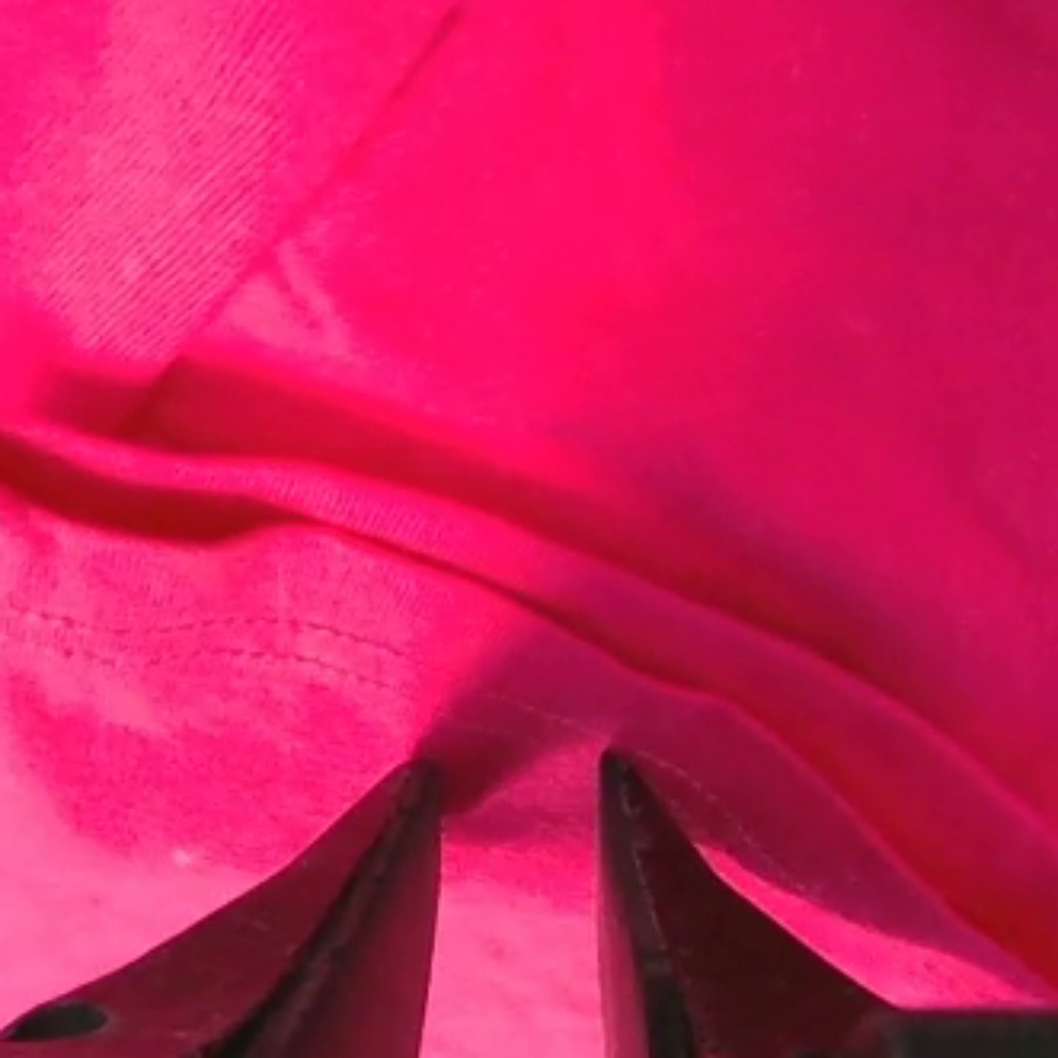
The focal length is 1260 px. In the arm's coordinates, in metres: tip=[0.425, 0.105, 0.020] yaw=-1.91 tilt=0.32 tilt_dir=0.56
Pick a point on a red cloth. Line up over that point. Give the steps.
Red cloth: at (912, 356)
Spot straight below the gripper: (515, 792)
Error right in the image ≈ 0.036 m
Error up in the image ≈ 0.059 m
Image right, in the arm's axes = (cos(yaw), sin(yaw)) = (cos(-1.91), sin(-1.91)) = (-0.333, -0.943)
Image up, in the arm's axes = (-sin(yaw), cos(yaw)) = (0.943, -0.333)
Move = error right * image right + error up * image up = 0.036 * (-0.333, -0.943) + 0.059 * (0.943, -0.333) = (0.044, -0.054) m
Goal = tip + move = (0.425, 0.105) + (0.044, -0.054) = (0.469, 0.051) m
Distance to move = sqrt(0.044^2 + (-0.054)^2) = 0.070 m
Lined up before the move (within 0.02 m)? 0.070 >= 0.02, so no
